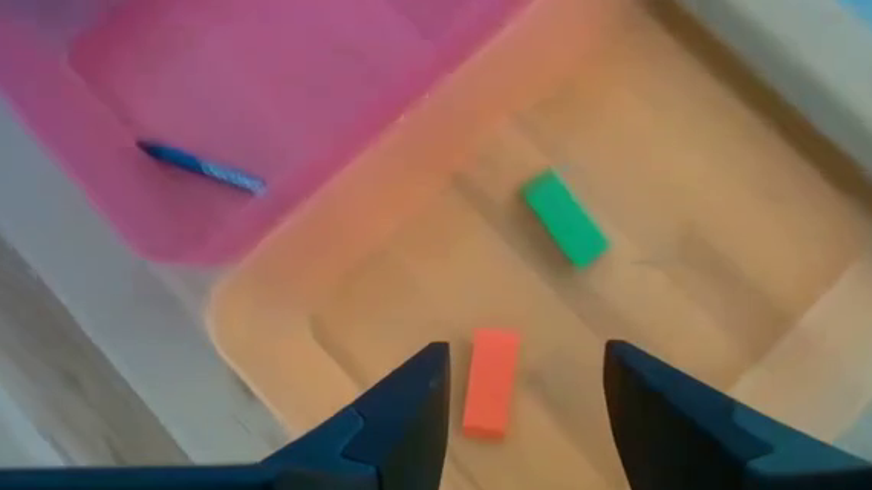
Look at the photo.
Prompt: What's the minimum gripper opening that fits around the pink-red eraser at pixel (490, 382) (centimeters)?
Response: about 2.1 centimeters

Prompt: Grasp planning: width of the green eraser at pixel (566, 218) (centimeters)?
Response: about 2.1 centimeters

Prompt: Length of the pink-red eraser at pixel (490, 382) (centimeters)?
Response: about 5.3 centimeters

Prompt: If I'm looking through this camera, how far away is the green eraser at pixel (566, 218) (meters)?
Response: about 0.236 meters

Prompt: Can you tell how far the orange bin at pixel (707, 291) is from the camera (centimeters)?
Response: about 23.9 centimeters

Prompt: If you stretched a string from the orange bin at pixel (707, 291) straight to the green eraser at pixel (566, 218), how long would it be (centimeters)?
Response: about 7.7 centimeters

